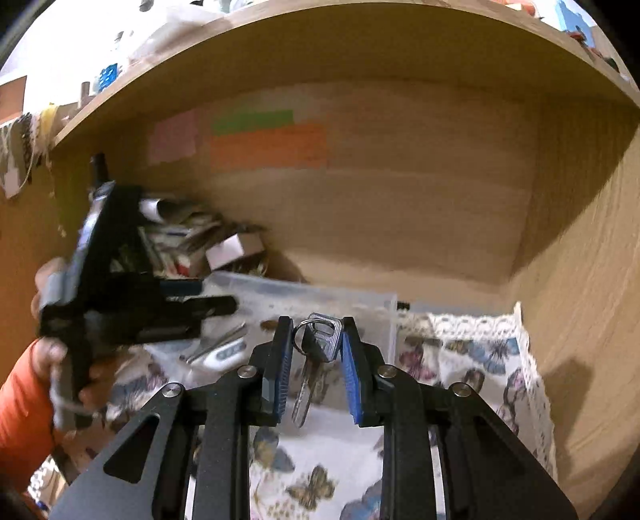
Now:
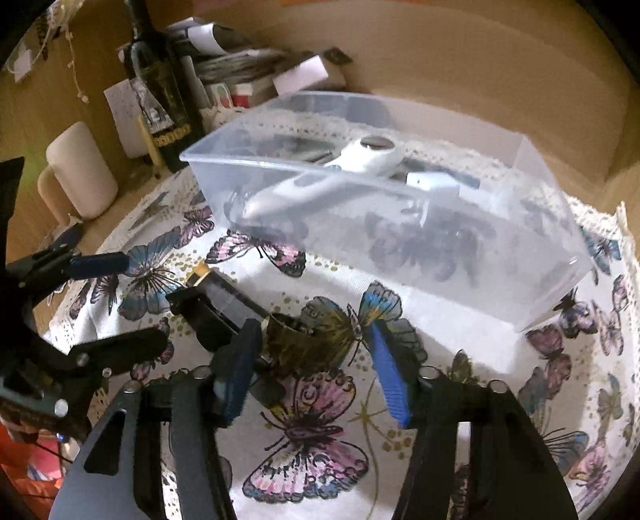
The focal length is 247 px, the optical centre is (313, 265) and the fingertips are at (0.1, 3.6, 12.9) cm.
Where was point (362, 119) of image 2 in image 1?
[270, 293]
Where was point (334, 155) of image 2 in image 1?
[248, 325]
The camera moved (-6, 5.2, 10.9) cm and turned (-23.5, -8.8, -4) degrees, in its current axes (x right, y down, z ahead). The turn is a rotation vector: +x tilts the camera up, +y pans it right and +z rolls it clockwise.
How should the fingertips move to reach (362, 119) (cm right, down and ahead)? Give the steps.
In image 1: (270, 293)
Lens distortion: too large to triangulate
Depth ≈ 23.0 cm
Right of the camera ≈ 5.3 cm
Down from the camera ≈ -15.8 cm
From the fingertips = (right, down, depth) - fingertips = (5.3, -15.8, 23.0) - (0.1, 3.6, 12.9) = (5.2, -19.4, 10.1) cm
Between the fingers? no
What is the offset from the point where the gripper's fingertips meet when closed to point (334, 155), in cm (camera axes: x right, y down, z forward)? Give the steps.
In image 1: (248, 325)
Lens distortion: too large to triangulate
Depth ≈ 25.5 cm
Right of the camera ≈ 2.3 cm
Down from the camera ≈ -12.2 cm
From the fingertips = (right, down, depth) - fingertips = (2.3, -12.2, 25.5) - (0.1, 3.6, 12.9) = (2.2, -15.8, 12.6) cm
Between the fingers? no
